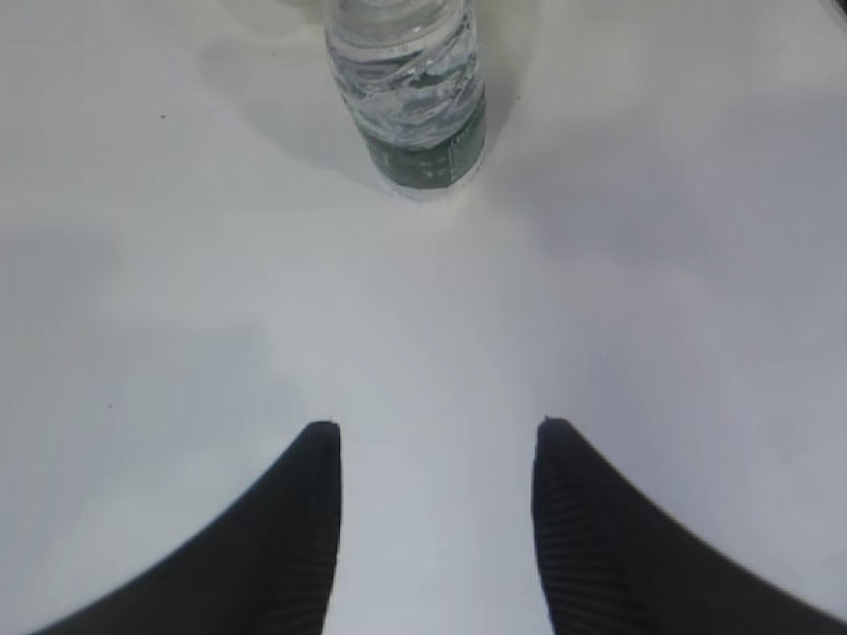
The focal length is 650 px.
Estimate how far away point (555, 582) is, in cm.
10.5
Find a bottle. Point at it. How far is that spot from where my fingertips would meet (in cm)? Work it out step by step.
Where the fingertips would meet: at (436, 467), depth ≈ 12.0 cm
Bottle: at (404, 56), depth ≈ 21.7 cm
Forward = object depth - fingertip depth = 21.7 - 12.0 = 9.7 cm
Right of the fingertips ≈ -0.9 cm
Down from the fingertips ≈ -11.1 cm
Distance = sqrt(forward^2 + right^2 + down^2) = sqrt(9.7^2 + (-0.9)^2 + (-11.1)^2) = 14.8 cm
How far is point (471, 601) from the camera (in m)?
0.310
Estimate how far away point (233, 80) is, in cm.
37.1
